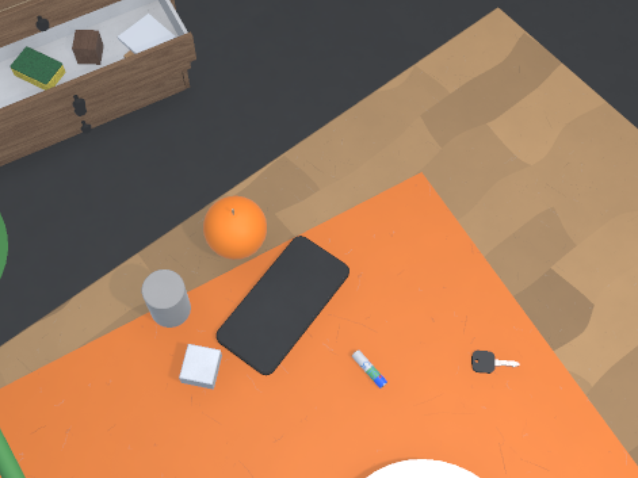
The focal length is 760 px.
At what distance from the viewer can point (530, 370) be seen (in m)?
0.790

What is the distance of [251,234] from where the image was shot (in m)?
0.786

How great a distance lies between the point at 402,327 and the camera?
805mm

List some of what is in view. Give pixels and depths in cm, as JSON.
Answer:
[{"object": "key", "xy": [488, 362], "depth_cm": 78.8}, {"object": "block", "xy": [201, 366], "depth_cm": 75.4}, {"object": "cylinder", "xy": [167, 298], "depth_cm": 74.6}]

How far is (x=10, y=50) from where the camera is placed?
1659 mm

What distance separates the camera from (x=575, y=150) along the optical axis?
2.984 ft
